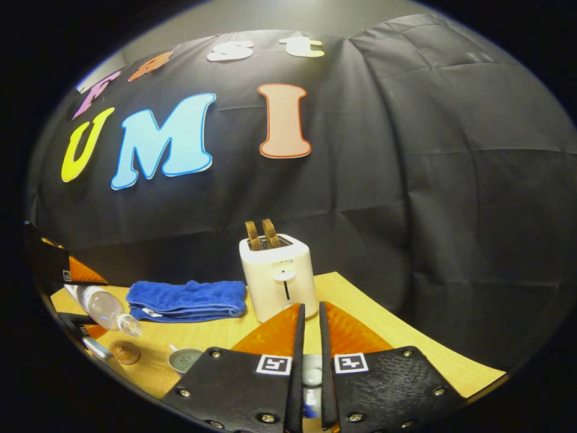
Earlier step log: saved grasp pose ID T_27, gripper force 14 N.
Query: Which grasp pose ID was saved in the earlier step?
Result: T_27
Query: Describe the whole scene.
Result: A wide fisheye view shows a light wooden table in front of a black cloth backdrop decorated with colourful letters. Several household items sit on the table, including a white toaster, a blue cloth and a clear bottle. Black and orange gripper fingers with printed markers reach in from the bottom.
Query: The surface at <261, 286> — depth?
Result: Roughly 11.9 inches.
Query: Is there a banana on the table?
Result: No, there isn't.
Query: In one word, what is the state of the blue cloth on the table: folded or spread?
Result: Folded
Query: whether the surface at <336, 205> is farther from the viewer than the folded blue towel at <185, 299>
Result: Yes
